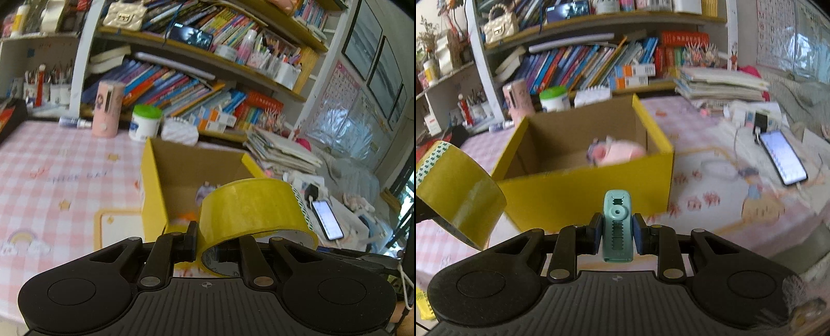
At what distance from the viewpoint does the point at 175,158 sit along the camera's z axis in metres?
0.408

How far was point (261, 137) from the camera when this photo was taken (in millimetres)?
733

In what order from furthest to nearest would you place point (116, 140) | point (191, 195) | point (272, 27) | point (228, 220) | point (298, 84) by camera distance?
point (298, 84) > point (272, 27) > point (116, 140) > point (191, 195) > point (228, 220)

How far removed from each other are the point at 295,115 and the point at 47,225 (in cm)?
103.1

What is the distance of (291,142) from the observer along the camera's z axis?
80.7 cm

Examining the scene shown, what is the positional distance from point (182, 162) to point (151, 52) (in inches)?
18.86

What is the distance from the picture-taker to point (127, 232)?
0.308 meters

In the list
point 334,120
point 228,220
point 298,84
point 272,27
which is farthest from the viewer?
point 334,120

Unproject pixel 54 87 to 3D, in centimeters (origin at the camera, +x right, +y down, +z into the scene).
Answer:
(-62.3, -36.9, 53.2)

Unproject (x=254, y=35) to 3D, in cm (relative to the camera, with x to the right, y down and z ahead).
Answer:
(18.0, -55.1, 58.3)

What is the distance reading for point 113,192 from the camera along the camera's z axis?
0.371 metres

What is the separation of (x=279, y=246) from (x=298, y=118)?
926mm

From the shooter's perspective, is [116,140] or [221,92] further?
[221,92]

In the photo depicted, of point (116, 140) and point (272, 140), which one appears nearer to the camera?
point (116, 140)

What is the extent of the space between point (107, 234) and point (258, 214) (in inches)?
10.91

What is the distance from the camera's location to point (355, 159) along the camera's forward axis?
1.915 meters

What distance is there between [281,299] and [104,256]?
0.074m

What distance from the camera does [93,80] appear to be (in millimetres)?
535

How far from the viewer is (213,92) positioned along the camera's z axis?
717 millimetres

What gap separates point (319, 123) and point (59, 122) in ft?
5.376

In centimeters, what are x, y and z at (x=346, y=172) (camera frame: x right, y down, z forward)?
(130.6, -5.6, 148.9)

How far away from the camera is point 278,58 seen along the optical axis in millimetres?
623

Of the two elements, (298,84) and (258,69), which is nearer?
(258,69)
